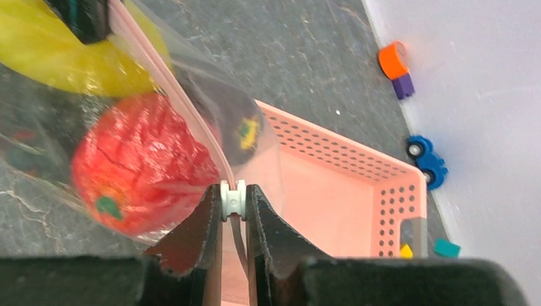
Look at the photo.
how much further back is point (x=507, y=163) compared to point (x=104, y=4)
(A) 109.5cm
(B) 44.7cm
(C) 69.9cm
Answer: B
how much further back is point (x=321, y=185) compared to point (x=78, y=251)
(A) 17.2cm
(B) 1.8cm
(C) 3.9cm
(D) 8.1cm
Answer: A
how much further back is point (x=407, y=96) compared to point (x=98, y=29)
(A) 93.9cm
(B) 54.4cm
(C) 31.5cm
Answer: B
Estimate the real-world distance between point (x=104, y=4) and point (x=321, y=185).
(A) 88.6cm
(B) 186.0cm
(C) 42.2cm
Answer: C
Checking: how far is point (x=472, y=12) from point (x=98, y=29)?
(A) 121.7cm
(B) 29.3cm
(C) 248.0cm
(D) 59.7cm
Answer: D
